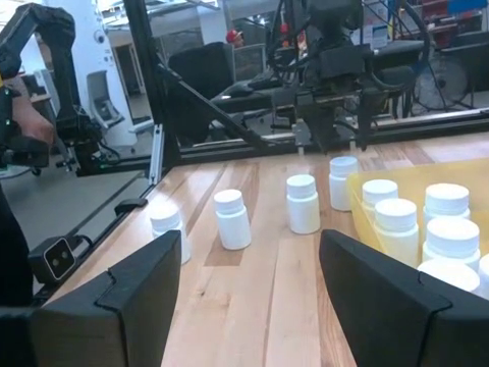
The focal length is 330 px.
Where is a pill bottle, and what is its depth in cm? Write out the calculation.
Position in the image: (396, 227)
Opposite edges: (376, 232), (418, 232)
Apparent size = 418 - 376 = 42 px
True size: about 3.8 cm
Distance = focal length * true size / apparent size = 330 * 3.8 / 42 = 29.9 cm
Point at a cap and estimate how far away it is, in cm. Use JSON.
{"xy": [453, 232], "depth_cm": 26.4}
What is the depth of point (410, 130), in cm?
68.6
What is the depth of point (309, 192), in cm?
40.9
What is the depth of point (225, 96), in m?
1.274
